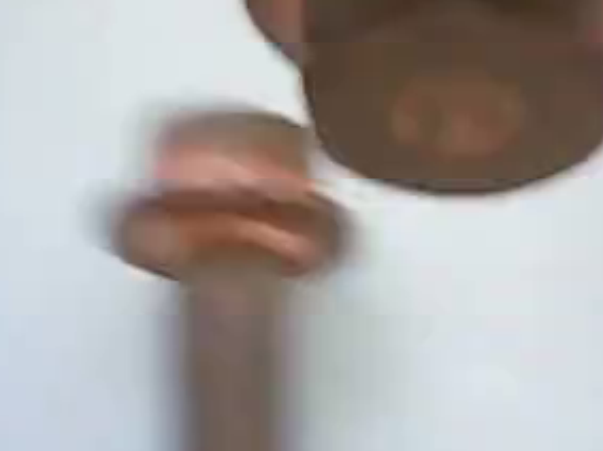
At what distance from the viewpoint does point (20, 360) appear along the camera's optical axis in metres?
0.229

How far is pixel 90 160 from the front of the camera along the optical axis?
19.9cm

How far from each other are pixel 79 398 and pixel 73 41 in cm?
9.4

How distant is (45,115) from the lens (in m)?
0.192

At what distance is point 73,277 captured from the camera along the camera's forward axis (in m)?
0.216

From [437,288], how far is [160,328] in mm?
63

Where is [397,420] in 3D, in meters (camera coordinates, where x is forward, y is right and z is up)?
(0.248, 0.023, -0.046)

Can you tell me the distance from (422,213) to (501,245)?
0.019 m

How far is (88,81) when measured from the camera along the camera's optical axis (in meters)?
0.188

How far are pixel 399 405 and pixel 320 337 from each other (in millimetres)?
29

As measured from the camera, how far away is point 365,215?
21.2 cm

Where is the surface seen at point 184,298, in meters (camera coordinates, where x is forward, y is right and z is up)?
(0.216, -0.026, -0.016)

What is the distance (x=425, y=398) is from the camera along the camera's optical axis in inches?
9.60

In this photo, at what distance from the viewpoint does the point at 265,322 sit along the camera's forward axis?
22.0 centimetres

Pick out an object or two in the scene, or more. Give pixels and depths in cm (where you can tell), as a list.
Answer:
- loose bolt (233, 237): 20.6 cm
- held bolt (459, 5)
